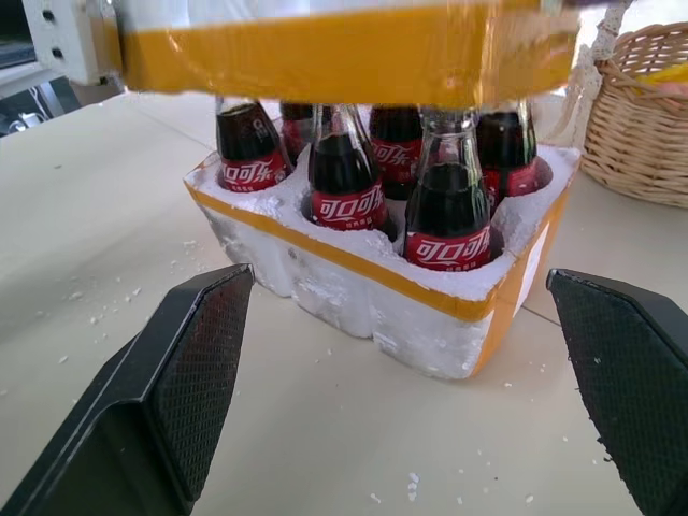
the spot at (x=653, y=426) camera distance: 66 mm
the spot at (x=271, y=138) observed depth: 306 mm
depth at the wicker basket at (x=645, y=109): 352 mm
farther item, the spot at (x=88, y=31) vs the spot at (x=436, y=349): The spot at (x=436, y=349)
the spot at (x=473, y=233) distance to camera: 219 mm
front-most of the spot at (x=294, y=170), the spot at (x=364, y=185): The spot at (x=364, y=185)
